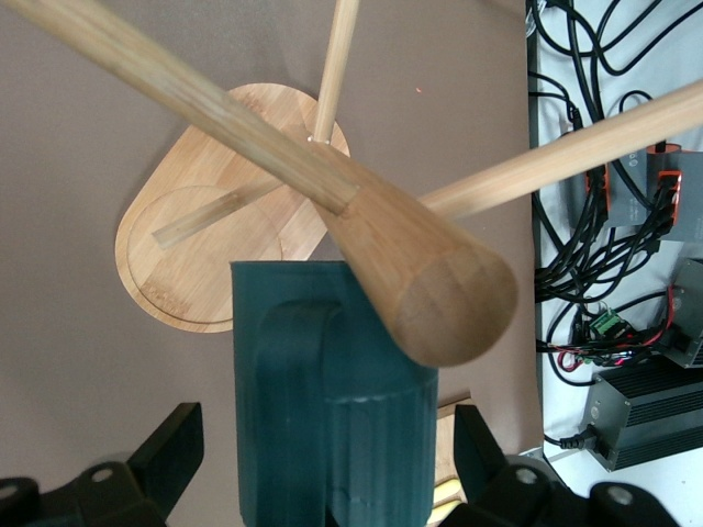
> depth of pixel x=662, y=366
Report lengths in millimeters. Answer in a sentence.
Along the camera's viewing axis, pixel x=662, y=366 is 525 millimeters out.
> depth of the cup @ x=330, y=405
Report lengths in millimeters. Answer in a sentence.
Along the camera's viewing axis, the cup @ x=330, y=405 is 113 millimeters out.
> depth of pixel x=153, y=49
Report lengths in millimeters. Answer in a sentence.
Along the camera's viewing axis, pixel x=153, y=49 is 78 millimeters out.
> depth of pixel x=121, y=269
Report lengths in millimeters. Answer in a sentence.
Along the camera's viewing axis, pixel x=121, y=269 is 334 millimeters out.
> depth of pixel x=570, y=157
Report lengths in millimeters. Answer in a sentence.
Along the camera's viewing axis, pixel x=570, y=157 is 95 millimeters out.
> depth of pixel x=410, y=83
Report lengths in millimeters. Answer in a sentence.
Along the camera's viewing axis, pixel x=410, y=83 is 340 millimeters out.
